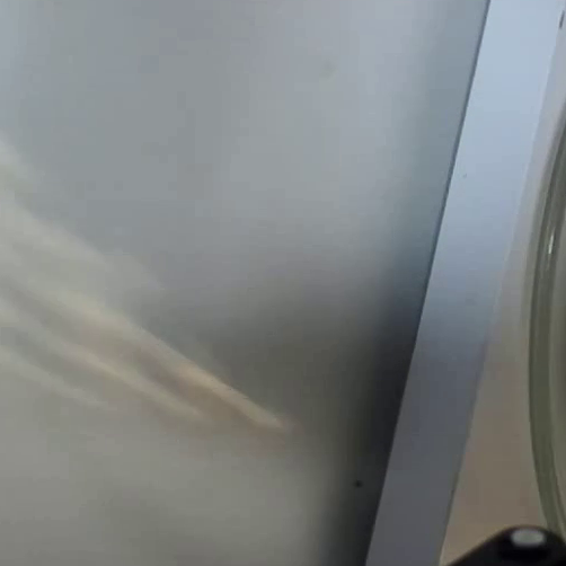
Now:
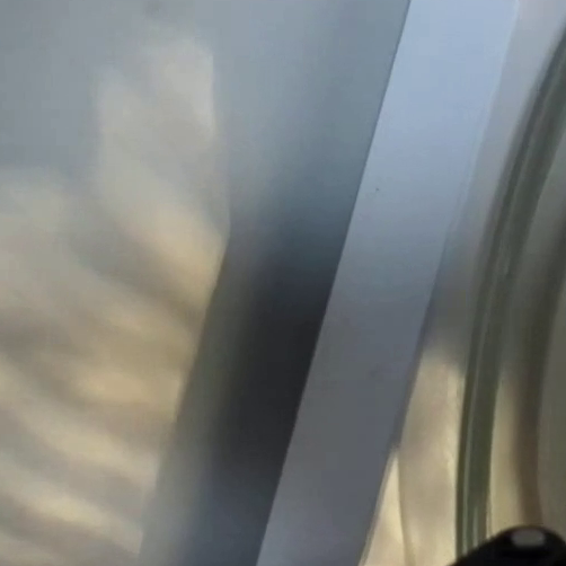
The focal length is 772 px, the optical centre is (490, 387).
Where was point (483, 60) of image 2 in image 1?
[531, 86]
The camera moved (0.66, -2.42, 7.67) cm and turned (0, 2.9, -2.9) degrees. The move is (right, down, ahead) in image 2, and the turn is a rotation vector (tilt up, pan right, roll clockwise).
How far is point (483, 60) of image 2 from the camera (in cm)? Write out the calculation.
In image 1: (531, 86)
Lens distortion: small
Without the rotation = (531, 86) rotated by (0, -2.9, 2.9) degrees = (507, 88)
Shift in y = 88 - 60 = 28 px
Pixels from centre = 88 - 387 = -299 px
Depth = (focal length × move down - pixels from centre × move ahead) / shift = (772 × (-2.42) - (-299) × 7.67) / 28 = (-1868.24 - (-2293.33)) / 28 = 425.09 / 28 = 15.2 cm
